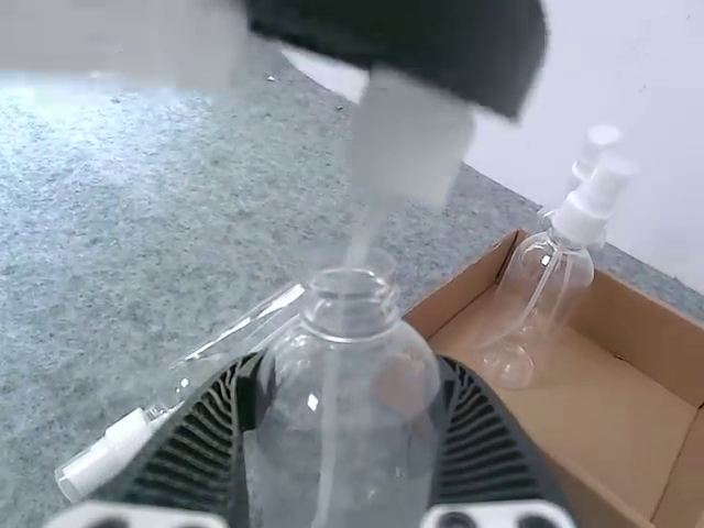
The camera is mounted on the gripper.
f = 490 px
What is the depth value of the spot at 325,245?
~37 cm
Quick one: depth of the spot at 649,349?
~32 cm
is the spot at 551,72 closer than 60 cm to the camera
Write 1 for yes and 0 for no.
1
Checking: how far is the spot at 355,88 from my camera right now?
~56 cm
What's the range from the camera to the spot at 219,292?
~31 cm
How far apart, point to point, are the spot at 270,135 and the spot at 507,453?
~43 cm
